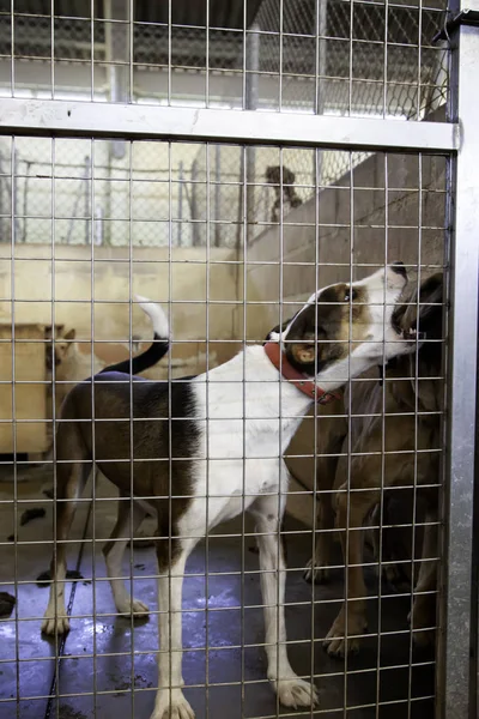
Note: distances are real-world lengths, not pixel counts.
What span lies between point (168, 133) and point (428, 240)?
145 centimetres

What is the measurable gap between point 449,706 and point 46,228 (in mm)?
8536

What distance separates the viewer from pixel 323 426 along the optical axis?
349 cm

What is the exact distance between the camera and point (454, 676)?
1798 millimetres

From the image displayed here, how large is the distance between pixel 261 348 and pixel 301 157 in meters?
3.65

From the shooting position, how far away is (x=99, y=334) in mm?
6781

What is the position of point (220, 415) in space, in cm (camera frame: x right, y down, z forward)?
(-6, 18, 216)

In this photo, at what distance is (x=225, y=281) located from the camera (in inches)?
293

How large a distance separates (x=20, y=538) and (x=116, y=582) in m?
1.32

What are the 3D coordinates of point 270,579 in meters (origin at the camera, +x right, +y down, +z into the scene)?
(0.11, 0.78, 2.32)

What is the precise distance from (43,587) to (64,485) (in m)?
0.77

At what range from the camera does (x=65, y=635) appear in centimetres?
273

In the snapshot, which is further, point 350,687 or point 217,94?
point 217,94

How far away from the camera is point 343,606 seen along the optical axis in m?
2.69

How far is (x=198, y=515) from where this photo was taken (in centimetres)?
208

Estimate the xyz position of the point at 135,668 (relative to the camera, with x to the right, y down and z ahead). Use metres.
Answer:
(-0.39, 1.16, 2.46)

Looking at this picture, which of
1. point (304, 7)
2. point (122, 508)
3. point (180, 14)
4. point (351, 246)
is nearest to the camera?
point (351, 246)

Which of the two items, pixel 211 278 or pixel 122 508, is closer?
pixel 122 508

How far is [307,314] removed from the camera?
7.09 ft

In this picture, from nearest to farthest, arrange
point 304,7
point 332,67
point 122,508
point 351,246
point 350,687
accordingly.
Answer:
1. point 351,246
2. point 350,687
3. point 122,508
4. point 304,7
5. point 332,67

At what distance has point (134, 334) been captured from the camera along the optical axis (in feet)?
23.3

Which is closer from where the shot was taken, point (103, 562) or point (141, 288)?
point (103, 562)

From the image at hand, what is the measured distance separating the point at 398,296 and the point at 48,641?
77.1 inches
